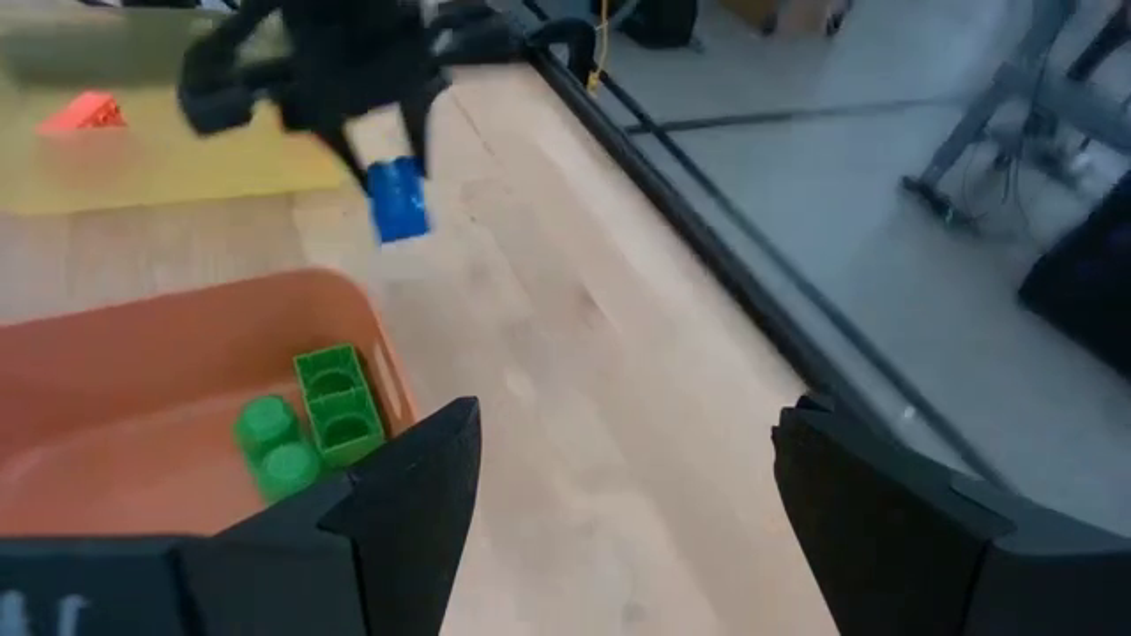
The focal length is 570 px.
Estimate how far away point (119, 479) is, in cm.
28.5
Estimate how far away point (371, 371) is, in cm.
30.9
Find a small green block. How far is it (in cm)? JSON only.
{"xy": [347, 430], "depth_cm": 29.5}
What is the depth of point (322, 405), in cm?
29.2
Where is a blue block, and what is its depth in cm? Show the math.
Position in the image: (398, 211)
Opposite edges: (389, 163), (404, 239)
Size in pixels = √((404 - 389)² + (239 - 163)²) = 77 px
Real size ≈ 5.1 cm
Depth = focal length · real size / size in pixels = 570 · 5.1 / 77 = 37.8 cm
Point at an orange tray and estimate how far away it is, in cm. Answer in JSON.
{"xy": [131, 378], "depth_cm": 29.0}
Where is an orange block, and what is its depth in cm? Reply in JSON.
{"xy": [92, 112], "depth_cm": 41.6}
